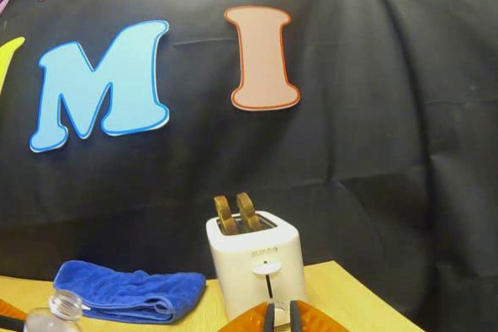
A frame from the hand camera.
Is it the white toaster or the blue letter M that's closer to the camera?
The white toaster.

